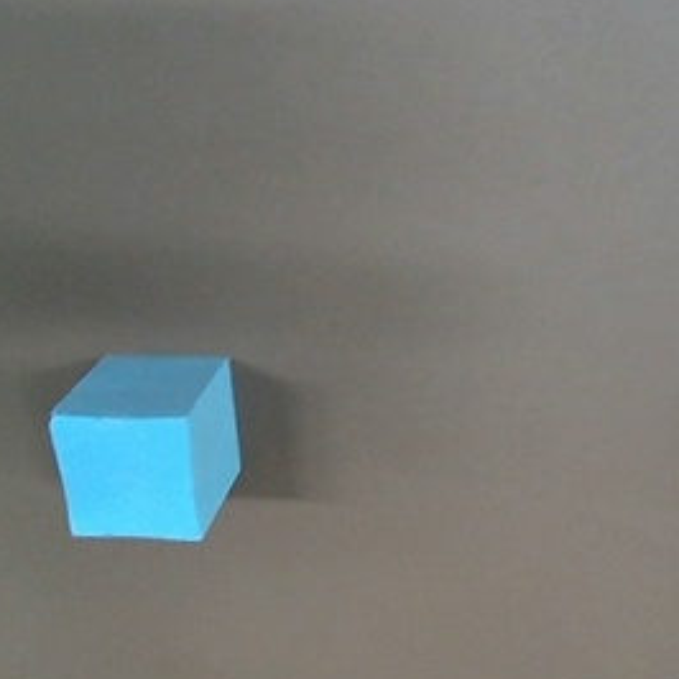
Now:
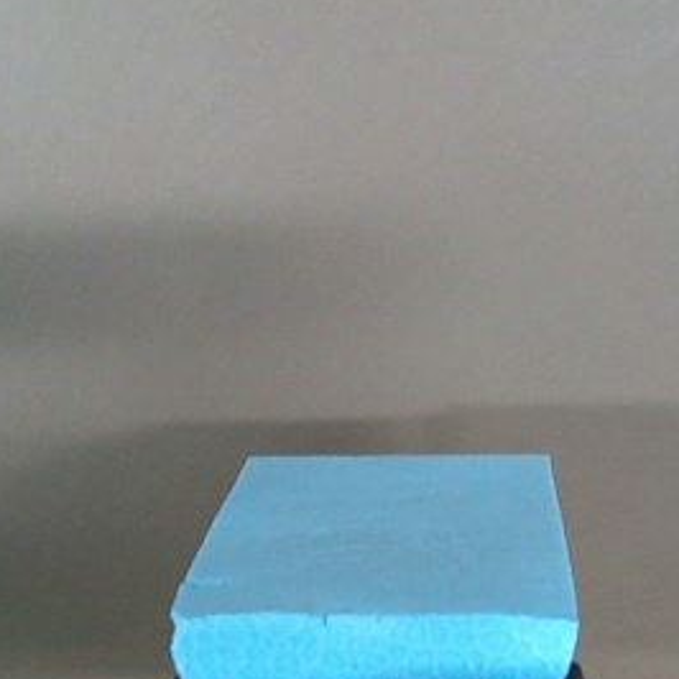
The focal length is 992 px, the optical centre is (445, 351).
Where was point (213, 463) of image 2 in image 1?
[109, 267]
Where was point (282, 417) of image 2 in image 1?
[150, 245]
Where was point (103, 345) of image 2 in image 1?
[48, 190]
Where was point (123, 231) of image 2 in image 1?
[62, 125]
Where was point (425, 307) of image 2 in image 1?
[234, 191]
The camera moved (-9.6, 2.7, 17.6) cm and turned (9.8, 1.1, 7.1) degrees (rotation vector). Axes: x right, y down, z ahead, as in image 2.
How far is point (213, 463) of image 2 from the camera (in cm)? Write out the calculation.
In image 1: (109, 267)
Lens distortion: small
Corrected for the turn = (109, 267) rotated by (-9.8, -1.1, -7.1) degrees = (89, 481)
Parallax in x = 89 − 213 = -124 px
Pixels from centre = 89 − 445 = -356 px
Depth = (focal length × move right − pixels from centre × move ahead) ÷ parallax = (992 × (-9.6) − (-356) × 17.6) ÷ (-124) = (-9523.2 − (-6265.6)) ÷ (-124) = -3257.6 ÷ (-124) = 26.3 cm
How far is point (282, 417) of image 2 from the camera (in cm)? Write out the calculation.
In image 1: (150, 245)
Lens distortion: small
Corrected for the turn = (150, 245) rotated by (-9.8, -1.1, -7.1) degrees = (129, 453)
Parallax in x = 129 − 282 = -153 px
Pixels from centre = 129 − 445 = -316 px
Depth = (focal length × move right − pixels from centre × move ahead) ÷ parallax = (992 × (-9.6) − (-316) × 17.6) ÷ (-153) = (-9523.2 − (-5561.6)) ÷ (-153) = -3961.6 ÷ (-153) = 25.9 cm
